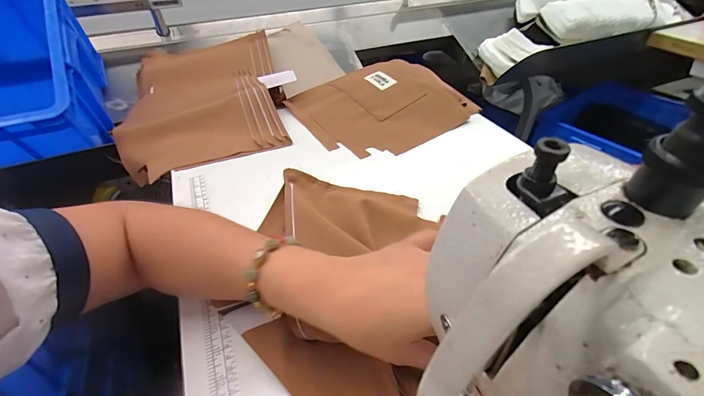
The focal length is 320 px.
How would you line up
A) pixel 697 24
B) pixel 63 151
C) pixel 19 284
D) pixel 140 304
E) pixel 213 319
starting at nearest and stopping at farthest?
pixel 19 284 → pixel 213 319 → pixel 63 151 → pixel 140 304 → pixel 697 24

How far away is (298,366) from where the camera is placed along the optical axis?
0.272 meters

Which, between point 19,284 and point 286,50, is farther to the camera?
point 286,50

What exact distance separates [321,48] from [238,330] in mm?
766

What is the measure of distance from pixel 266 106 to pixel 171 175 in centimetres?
20.3

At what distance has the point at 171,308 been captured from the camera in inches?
34.22

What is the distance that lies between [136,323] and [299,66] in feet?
2.553

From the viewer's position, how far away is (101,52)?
0.769 meters

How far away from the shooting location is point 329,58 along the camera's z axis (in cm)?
85.9

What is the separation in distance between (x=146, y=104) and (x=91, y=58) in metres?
0.172

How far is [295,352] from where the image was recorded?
0.916 ft

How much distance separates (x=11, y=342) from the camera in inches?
8.23

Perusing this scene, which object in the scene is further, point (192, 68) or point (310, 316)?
point (192, 68)

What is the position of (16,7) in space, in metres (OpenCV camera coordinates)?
(-0.613, -0.347, 0.592)

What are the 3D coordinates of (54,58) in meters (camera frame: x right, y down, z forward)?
(-0.461, -0.215, 0.502)

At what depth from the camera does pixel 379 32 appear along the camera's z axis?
95.2 cm

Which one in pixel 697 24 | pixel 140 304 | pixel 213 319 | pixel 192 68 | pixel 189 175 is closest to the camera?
pixel 213 319

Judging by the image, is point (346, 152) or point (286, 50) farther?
point (286, 50)

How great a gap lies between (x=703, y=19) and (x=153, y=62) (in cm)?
160.8

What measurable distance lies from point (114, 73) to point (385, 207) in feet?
2.416

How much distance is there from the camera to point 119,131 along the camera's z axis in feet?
1.826

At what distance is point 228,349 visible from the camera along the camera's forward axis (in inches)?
11.63

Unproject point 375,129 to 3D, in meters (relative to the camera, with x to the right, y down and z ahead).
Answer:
(0.041, -0.118, 0.562)
